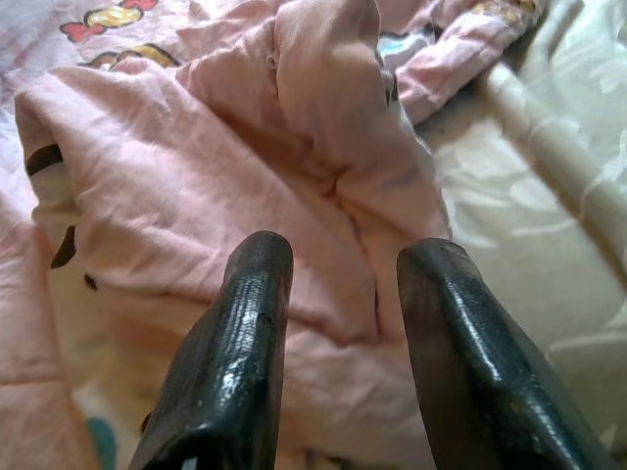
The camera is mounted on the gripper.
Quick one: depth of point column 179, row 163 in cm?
17.3 cm

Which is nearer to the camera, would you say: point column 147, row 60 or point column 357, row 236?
point column 357, row 236

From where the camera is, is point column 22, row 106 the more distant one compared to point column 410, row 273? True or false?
true

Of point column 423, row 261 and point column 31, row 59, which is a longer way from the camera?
point column 31, row 59

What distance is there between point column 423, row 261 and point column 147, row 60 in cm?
20.5 cm

